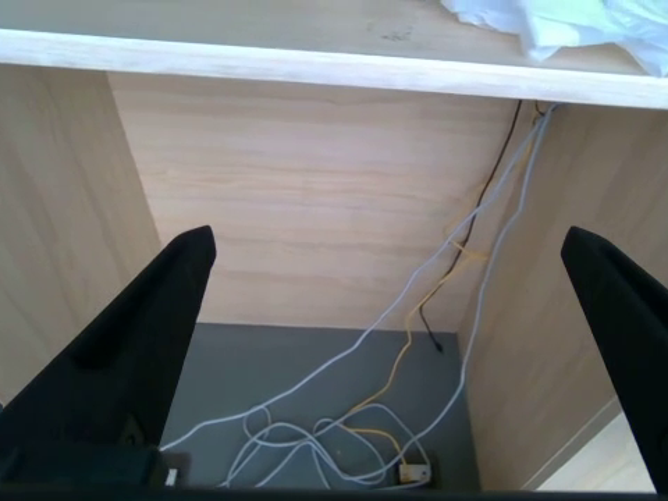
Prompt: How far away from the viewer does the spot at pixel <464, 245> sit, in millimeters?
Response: 997 millimeters

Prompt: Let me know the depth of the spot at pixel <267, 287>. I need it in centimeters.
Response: 113.8 centimeters

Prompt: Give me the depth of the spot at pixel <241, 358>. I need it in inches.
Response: 46.3 inches

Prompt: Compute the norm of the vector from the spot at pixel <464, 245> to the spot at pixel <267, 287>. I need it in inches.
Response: 18.7 inches

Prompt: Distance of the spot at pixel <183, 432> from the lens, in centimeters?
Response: 106.1 centimeters

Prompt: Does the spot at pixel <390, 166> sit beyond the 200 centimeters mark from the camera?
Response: No

